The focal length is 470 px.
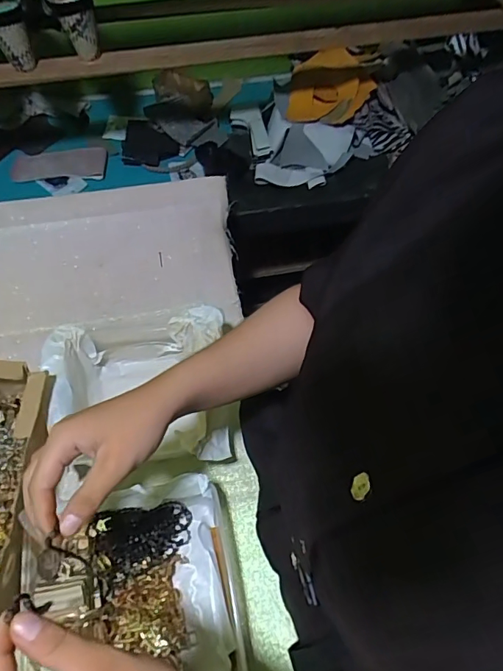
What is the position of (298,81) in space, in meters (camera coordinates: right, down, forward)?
(0.092, -0.500, 0.918)

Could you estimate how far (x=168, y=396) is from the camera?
1.145 ft

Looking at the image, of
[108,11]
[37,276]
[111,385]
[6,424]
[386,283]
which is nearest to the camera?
[386,283]

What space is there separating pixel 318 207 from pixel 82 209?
441 millimetres

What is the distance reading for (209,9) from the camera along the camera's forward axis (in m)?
0.811

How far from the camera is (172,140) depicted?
96.9 cm

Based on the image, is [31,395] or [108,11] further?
[108,11]

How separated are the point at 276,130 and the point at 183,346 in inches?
21.67

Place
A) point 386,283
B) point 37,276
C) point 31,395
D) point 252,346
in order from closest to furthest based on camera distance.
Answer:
point 386,283 → point 252,346 → point 31,395 → point 37,276

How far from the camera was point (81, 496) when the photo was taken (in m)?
0.315

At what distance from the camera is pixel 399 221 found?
273mm

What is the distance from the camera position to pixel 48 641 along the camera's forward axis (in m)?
0.233

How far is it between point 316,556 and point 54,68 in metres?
0.782

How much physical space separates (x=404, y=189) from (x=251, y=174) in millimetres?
745

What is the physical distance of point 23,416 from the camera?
1.555 feet

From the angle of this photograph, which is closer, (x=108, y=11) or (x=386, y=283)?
(x=386, y=283)

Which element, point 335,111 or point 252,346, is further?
point 335,111

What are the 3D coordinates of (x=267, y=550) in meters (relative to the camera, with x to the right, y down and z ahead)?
(0.015, 0.204, 0.443)

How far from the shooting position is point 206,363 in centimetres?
37.7

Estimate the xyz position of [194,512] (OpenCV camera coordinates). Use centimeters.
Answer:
(-6.4, 20.0, 52.7)

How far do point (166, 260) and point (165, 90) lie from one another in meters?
0.514

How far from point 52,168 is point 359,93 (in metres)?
0.627

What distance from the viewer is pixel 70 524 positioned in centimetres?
31.2
